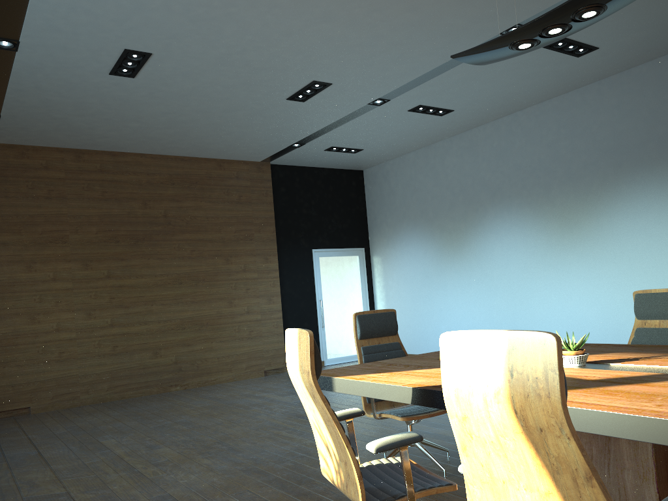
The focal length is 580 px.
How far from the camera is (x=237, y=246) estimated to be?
32.0 feet

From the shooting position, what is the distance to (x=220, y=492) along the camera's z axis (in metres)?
3.88

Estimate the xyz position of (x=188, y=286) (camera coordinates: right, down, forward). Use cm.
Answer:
(-232, 15, 921)

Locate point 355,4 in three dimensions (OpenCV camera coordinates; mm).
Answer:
(181, -2321, 4926)

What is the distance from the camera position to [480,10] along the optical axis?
5.20m

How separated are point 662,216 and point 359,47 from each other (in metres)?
4.05

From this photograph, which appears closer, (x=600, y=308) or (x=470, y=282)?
(x=600, y=308)

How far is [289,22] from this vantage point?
5142 millimetres

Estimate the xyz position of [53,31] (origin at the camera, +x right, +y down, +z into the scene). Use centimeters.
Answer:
(-241, -211, 496)

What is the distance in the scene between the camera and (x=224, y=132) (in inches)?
325

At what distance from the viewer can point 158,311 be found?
8.92 m

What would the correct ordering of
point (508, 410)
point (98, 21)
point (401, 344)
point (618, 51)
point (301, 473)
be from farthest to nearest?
point (618, 51) > point (98, 21) > point (401, 344) > point (301, 473) > point (508, 410)

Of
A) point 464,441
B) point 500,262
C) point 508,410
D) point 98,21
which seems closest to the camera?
point 508,410

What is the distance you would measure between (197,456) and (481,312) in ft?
18.3

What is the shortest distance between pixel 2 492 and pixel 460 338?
4.13 m

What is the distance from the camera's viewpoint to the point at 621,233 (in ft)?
23.6

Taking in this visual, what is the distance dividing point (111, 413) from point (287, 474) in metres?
4.10

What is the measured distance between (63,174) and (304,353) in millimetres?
7263

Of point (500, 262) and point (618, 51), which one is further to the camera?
point (500, 262)

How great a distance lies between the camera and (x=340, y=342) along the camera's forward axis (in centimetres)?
1091

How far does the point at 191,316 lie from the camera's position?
30.2 ft

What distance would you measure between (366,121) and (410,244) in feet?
9.38

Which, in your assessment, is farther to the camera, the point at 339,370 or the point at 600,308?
the point at 600,308
